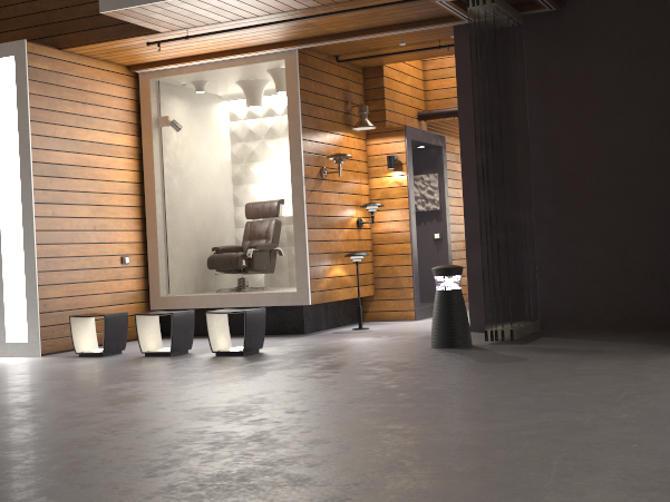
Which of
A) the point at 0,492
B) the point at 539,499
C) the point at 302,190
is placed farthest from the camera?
the point at 302,190

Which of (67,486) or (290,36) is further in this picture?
(290,36)

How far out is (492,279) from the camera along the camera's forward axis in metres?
8.47

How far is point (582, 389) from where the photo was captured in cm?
554

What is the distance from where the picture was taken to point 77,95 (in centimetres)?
1028

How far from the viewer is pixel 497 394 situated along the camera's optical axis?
5.52m

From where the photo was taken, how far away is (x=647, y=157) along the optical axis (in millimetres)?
8948

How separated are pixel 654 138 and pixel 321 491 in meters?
6.46

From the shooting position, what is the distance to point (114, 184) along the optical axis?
423 inches

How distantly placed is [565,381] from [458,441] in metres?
1.85

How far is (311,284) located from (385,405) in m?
5.07

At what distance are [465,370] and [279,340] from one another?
361cm

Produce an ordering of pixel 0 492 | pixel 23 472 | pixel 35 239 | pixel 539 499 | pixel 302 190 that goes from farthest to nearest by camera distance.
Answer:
pixel 302 190, pixel 35 239, pixel 23 472, pixel 0 492, pixel 539 499

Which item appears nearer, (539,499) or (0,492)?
(539,499)

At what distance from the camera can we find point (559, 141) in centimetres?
930

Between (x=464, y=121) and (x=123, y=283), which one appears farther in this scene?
(x=123, y=283)

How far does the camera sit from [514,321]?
8.40 meters

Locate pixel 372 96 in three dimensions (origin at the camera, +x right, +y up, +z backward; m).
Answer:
(0.46, 1.86, -11.83)

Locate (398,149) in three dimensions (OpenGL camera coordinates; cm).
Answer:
(76, 121, -1169)

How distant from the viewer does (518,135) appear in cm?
886

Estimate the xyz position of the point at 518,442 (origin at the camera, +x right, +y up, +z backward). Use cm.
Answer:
(77, -81, -415)

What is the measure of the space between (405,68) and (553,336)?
16.1ft

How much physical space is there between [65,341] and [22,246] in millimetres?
1039
